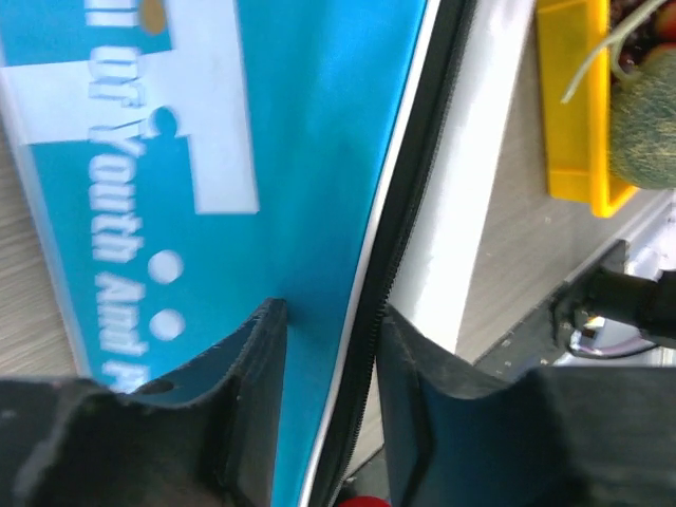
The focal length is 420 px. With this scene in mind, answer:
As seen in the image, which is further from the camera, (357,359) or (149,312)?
(149,312)

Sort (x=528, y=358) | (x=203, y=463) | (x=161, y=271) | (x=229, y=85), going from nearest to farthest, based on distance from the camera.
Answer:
(x=203, y=463), (x=229, y=85), (x=161, y=271), (x=528, y=358)

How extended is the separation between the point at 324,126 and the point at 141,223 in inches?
3.16

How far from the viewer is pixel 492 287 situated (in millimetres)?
418

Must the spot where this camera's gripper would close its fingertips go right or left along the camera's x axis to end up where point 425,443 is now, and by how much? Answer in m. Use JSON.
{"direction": "right", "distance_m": 0.017}

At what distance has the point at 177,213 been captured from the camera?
153mm

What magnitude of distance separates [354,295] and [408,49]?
0.249 ft

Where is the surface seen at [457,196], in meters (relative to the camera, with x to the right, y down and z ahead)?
(0.076, -0.037, 0.264)

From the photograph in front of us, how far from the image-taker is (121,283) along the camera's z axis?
0.166 m

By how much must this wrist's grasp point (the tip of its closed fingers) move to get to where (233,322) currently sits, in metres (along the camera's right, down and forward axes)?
(-0.037, 0.007, 0.009)

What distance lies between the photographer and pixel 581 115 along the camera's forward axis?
1.207 feet

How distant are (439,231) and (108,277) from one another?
188 millimetres

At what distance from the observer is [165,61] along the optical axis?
14.0 cm

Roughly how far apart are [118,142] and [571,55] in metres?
0.368

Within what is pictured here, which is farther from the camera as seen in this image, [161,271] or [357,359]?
[161,271]

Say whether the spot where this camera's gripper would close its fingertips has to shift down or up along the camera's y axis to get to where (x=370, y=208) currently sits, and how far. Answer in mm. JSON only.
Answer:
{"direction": "up", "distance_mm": 33}

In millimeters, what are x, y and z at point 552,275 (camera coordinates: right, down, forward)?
(255, 23, 493)

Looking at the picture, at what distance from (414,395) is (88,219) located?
0.481ft

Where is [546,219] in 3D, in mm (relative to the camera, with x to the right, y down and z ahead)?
(230, -41, 457)

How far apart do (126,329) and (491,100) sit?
24.2 cm

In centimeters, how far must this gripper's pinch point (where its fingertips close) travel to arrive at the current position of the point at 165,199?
7.2

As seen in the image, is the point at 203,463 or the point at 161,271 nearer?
the point at 203,463

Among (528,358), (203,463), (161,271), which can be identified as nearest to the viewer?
(203,463)

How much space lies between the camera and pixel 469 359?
41.9cm

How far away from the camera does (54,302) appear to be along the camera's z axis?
19.2 cm

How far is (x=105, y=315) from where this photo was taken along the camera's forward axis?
0.173m

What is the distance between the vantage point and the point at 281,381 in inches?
5.11
